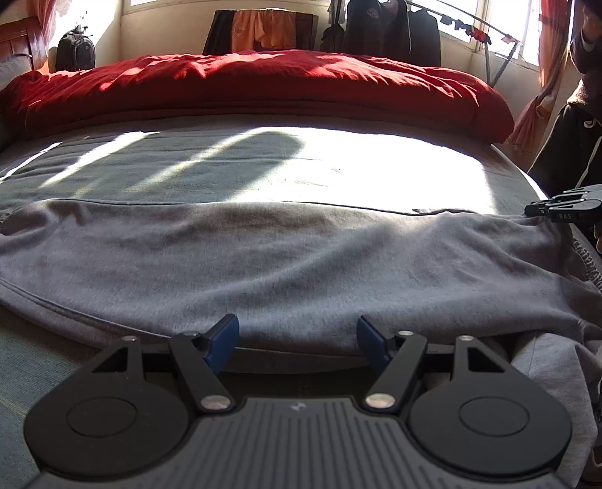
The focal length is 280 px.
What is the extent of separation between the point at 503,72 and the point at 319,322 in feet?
8.494

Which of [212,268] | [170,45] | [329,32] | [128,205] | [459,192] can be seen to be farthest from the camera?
[170,45]

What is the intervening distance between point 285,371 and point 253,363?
0.070 ft

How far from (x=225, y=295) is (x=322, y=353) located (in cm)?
8.8

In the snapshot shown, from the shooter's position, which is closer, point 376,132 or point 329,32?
point 376,132

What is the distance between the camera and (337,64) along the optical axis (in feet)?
2.113

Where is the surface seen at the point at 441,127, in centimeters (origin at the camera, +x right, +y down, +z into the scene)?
(41.6, -36.6, 67.6)

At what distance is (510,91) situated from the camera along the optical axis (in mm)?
1442

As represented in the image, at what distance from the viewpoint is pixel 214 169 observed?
37.7cm

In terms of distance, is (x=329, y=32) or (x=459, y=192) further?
(x=329, y=32)

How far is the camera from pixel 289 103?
23.54 inches

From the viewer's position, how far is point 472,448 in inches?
1.56

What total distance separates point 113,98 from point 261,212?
0.615 meters

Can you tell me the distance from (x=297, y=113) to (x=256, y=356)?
59.1 centimetres

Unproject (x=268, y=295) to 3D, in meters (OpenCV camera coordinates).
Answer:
(-0.022, 0.031, 0.209)

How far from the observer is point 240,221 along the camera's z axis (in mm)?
271

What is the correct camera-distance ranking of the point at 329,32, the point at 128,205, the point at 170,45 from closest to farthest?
the point at 128,205, the point at 329,32, the point at 170,45

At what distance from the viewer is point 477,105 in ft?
2.080

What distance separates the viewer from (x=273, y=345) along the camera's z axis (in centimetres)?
16.3

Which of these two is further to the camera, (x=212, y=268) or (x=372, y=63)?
(x=372, y=63)

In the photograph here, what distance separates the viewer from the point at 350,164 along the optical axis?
0.423 m

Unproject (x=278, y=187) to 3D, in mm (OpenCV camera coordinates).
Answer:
(-24, -84, 350)

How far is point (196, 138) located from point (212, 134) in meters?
0.034
